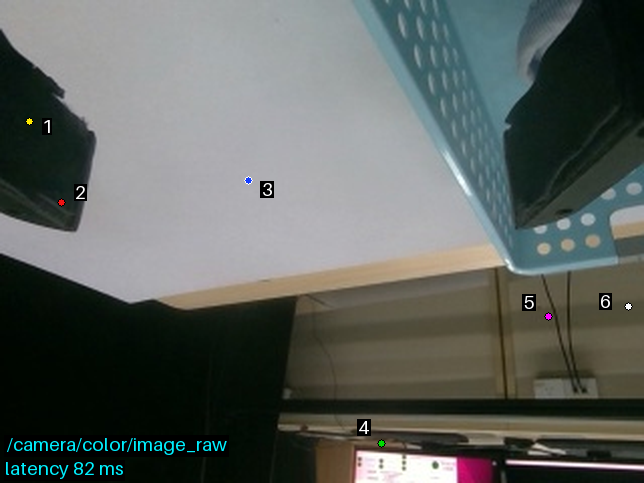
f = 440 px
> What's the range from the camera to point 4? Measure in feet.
5.8 ft from the camera.
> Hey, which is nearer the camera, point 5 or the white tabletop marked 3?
Going with the white tabletop marked 3.
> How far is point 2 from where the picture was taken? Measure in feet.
About 0.3 ft.
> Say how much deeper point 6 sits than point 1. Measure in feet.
I'd say 3.9 ft.
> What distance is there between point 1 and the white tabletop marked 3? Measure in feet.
I get 1.0 ft.
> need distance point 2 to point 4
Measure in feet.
Just about 6.3 ft.
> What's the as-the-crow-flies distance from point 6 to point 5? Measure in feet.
I'd say 0.7 ft.
